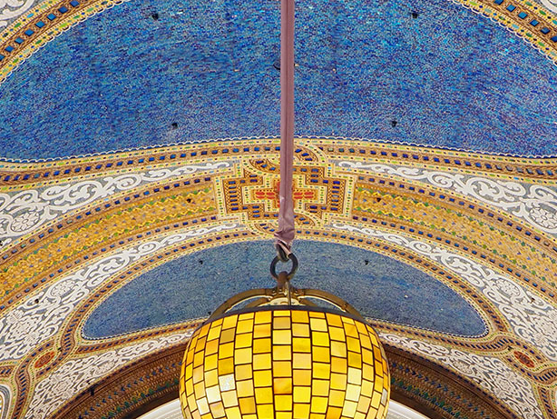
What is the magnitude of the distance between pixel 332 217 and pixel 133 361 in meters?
3.74

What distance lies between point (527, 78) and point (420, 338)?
16.3 ft

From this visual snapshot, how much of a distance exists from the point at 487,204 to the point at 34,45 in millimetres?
3329

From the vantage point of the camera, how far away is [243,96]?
6.14 m

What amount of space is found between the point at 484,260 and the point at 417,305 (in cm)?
160

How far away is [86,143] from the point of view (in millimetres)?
6286

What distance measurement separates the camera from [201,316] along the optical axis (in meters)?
10.2

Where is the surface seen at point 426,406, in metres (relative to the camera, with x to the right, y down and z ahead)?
(1.57, 2.08, 10.74)

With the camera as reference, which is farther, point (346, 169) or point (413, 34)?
point (346, 169)

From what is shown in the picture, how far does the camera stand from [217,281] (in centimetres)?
925

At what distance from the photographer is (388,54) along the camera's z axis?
18.7 ft

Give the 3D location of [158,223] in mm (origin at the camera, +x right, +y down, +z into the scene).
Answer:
(-889, 105, 7662)

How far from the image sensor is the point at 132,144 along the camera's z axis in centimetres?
647

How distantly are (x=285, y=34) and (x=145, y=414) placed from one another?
8.29 meters

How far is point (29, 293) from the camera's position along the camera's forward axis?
7.81m

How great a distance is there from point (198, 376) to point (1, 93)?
8.96ft

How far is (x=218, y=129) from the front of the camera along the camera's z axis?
21.4ft

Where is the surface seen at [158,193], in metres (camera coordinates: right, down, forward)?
(-0.84, -0.11, 7.28)

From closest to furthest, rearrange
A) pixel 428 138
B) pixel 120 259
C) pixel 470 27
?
pixel 470 27 < pixel 428 138 < pixel 120 259

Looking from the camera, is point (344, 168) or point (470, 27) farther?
point (344, 168)

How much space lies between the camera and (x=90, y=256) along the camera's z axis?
778cm

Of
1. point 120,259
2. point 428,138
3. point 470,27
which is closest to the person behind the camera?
point 470,27
